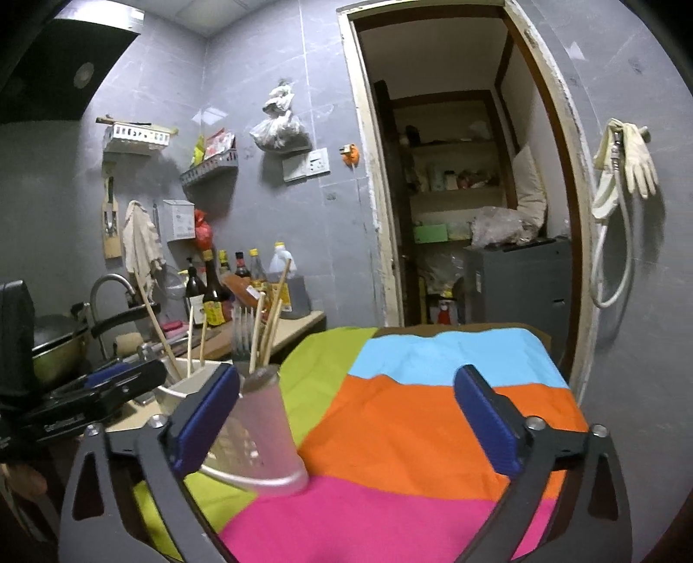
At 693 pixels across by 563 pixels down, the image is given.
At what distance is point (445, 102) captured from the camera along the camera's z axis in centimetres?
161.9

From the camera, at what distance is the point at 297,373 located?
0.446 meters

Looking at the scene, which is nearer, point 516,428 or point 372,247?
point 516,428

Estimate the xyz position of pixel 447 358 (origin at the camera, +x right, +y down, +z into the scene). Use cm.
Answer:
(17.7, 11.8, 42.0)

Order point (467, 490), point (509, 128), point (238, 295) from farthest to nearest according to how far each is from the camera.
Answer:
point (509, 128), point (238, 295), point (467, 490)

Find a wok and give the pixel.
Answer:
(56, 347)

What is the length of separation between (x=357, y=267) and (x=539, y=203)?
1209mm

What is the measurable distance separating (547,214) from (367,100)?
1187 mm

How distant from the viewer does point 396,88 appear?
65.87 inches

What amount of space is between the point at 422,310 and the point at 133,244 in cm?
168.9

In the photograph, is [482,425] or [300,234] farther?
[300,234]

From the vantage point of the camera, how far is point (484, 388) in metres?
0.086

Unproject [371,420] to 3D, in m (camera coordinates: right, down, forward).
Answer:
(0.035, 0.169, 0.311)

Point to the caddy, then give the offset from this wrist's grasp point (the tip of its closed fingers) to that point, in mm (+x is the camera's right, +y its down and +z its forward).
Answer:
(264, 429), offset (-69, 84, 70)

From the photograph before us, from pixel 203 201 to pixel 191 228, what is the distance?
0.618 feet

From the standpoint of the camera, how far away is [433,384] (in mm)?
365

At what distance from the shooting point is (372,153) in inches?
30.03

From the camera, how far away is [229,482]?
0.686ft

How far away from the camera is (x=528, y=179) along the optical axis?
1215 millimetres

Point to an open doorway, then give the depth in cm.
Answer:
[468,195], 180.2 cm
